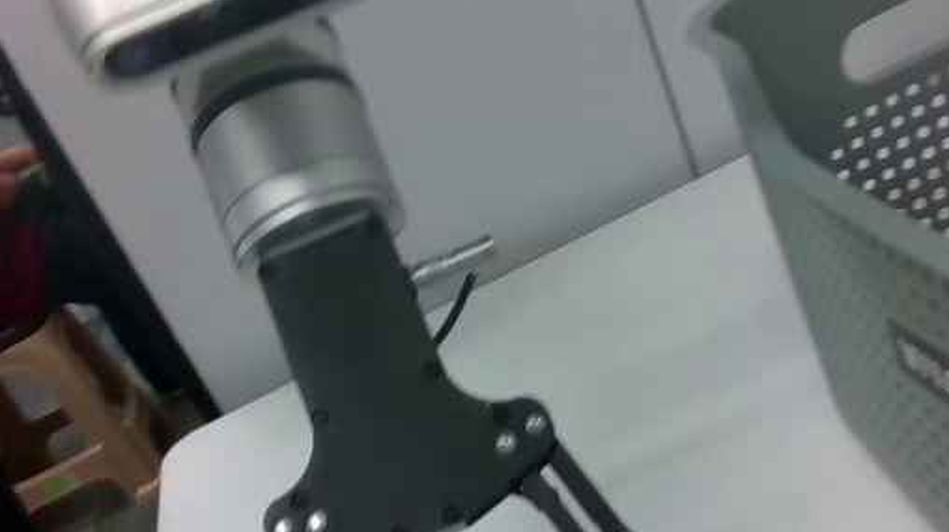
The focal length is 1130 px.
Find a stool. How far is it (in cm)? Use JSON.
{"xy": [56, 351], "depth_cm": 218.7}
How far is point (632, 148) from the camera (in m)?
0.796
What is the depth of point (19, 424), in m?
2.381
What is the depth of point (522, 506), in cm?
55.3
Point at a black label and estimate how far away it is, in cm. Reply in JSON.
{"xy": [940, 374], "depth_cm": 34.4}
